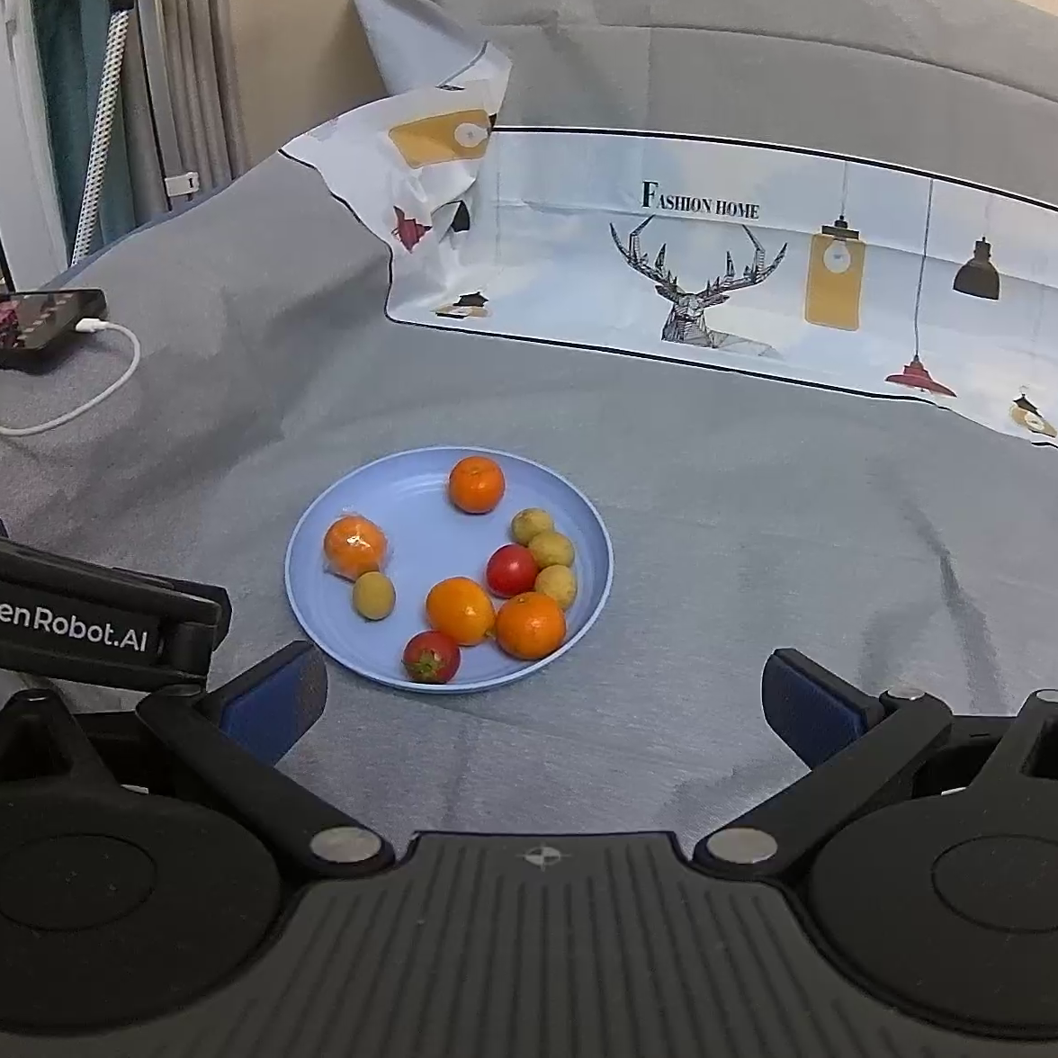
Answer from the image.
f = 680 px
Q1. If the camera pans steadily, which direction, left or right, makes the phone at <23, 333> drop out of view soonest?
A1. Right

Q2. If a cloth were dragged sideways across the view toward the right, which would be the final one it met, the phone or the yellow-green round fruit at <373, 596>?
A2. The yellow-green round fruit

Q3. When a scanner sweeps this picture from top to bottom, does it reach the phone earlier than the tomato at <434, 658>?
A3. Yes

